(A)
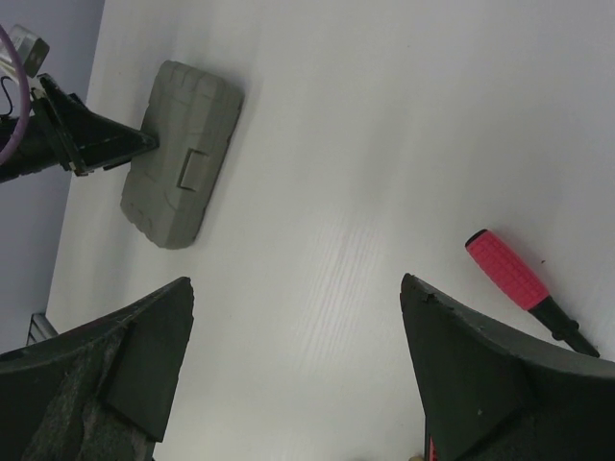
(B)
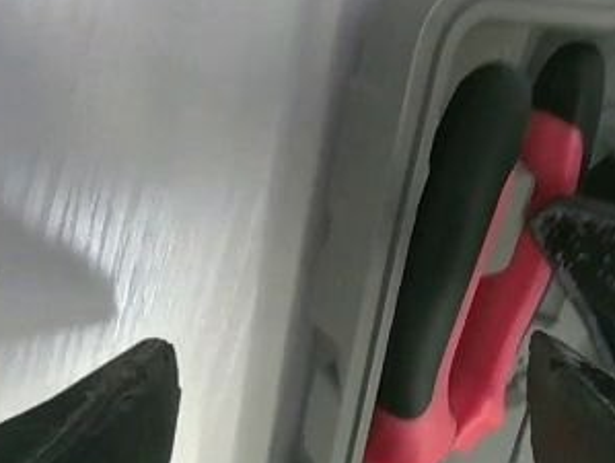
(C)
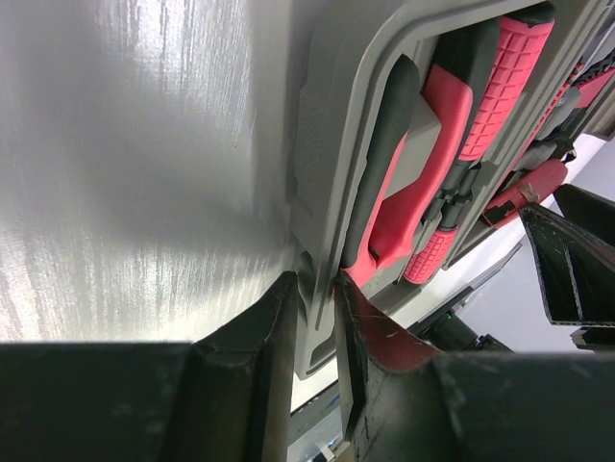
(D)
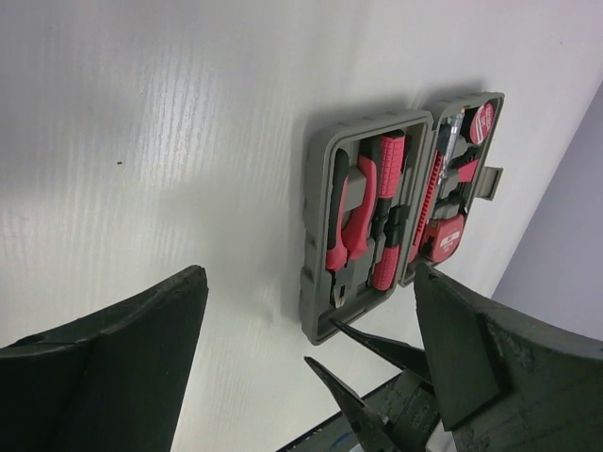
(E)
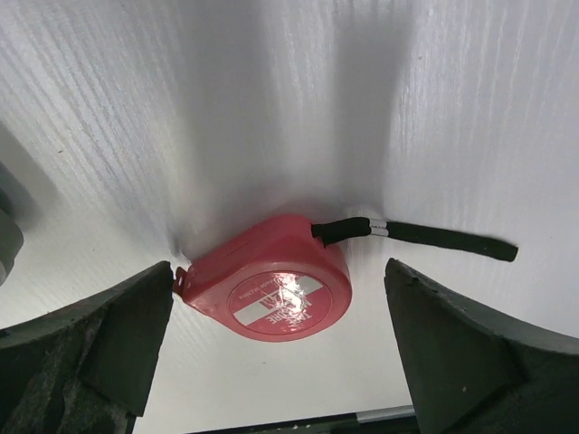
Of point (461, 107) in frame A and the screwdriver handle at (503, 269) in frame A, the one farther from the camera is point (461, 107) in frame A.
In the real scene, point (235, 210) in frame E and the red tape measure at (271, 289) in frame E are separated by 34 millimeters, point to point.
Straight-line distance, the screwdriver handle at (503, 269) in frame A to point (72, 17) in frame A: 798 millimeters.
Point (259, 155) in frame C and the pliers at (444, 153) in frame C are 60 millimeters apart.
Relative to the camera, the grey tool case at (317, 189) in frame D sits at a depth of 243 millimeters.
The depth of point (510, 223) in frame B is 181 millimeters.
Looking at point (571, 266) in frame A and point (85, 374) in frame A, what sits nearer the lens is point (85, 374) in frame A.
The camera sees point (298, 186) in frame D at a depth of 259 millimeters.
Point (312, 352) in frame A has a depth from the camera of 346 millimeters.
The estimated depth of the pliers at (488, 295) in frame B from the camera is 188 millimeters.
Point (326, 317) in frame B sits 174 millimeters from the camera.
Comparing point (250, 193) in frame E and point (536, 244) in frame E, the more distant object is point (536, 244) in frame E.
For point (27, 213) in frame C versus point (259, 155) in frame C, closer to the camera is point (27, 213) in frame C.
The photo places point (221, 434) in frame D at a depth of 337 millimeters.
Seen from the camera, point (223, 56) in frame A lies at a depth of 443 millimeters.
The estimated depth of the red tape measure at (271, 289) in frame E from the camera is 135 millimeters.
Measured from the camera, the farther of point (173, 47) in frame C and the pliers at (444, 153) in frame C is the pliers at (444, 153) in frame C.
